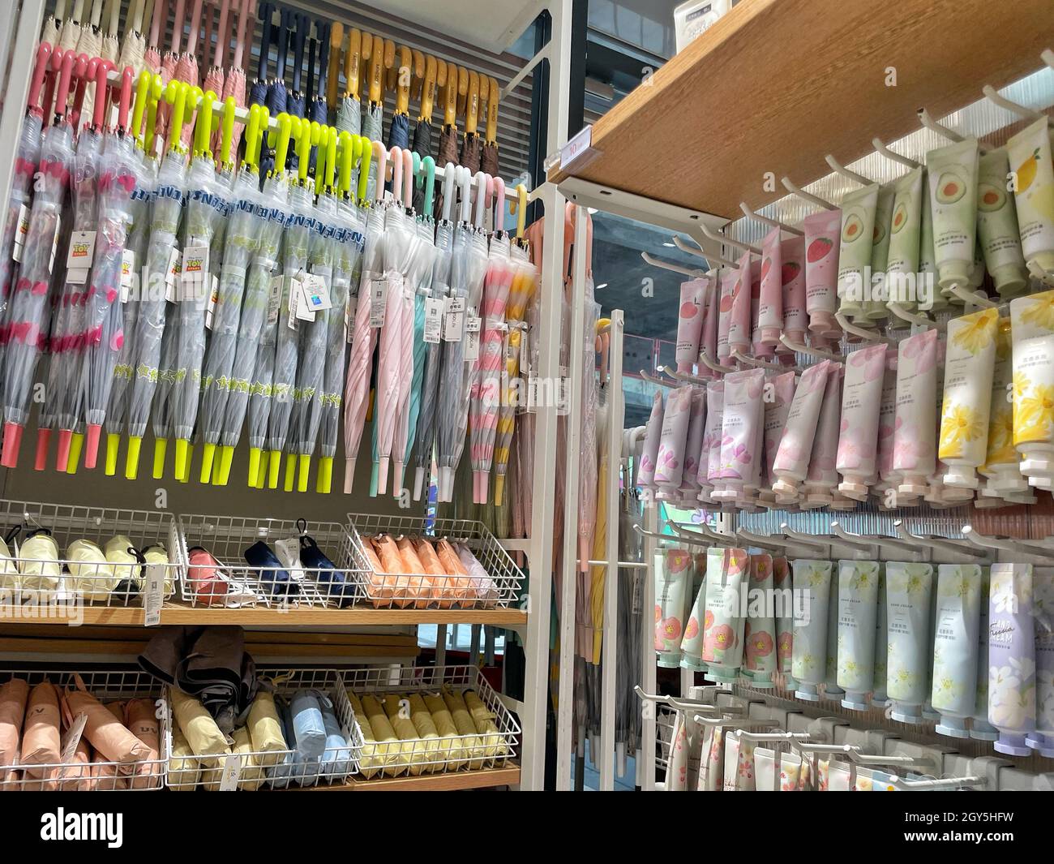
Is the price tag at 153,595's width under 0.02 m? Answer yes or no. Answer: No.
How long is the price tag at 153,595, measured along its longest visible side (meters)? Use a full sentence. Answer: At full length, the price tag at 153,595 measures close to 0.11 m.
Between the white wire basket at 278,759 and the umbrella at 109,268, which object is physically bigger? Use a full sentence. Answer: In reality, between the umbrella at 109,268 and the white wire basket at 278,759, the bigger object is the umbrella.
